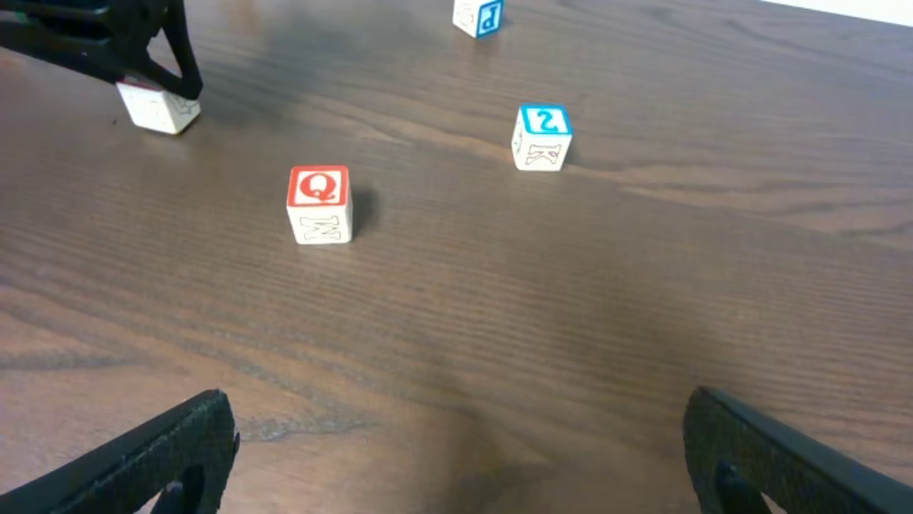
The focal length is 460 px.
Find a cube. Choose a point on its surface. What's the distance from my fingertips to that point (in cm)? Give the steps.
Where the fingertips would meet: at (451, 424), depth ≈ 9.5 cm
Cube: at (318, 206), depth ≈ 23.4 cm
Ahead = object depth − fingertip depth = 23.4 − 9.5 = 13.9 cm
Right of the fingertips ≈ -6.7 cm
Down from the fingertips ≈ -5.9 cm
Total distance = √(ahead² + right² + down²) = √(13.9² + (-6.7)² + (-5.9)²) = 16.5 cm
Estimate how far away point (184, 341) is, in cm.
21.7
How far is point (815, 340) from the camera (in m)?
0.246
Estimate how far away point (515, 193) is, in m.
0.292
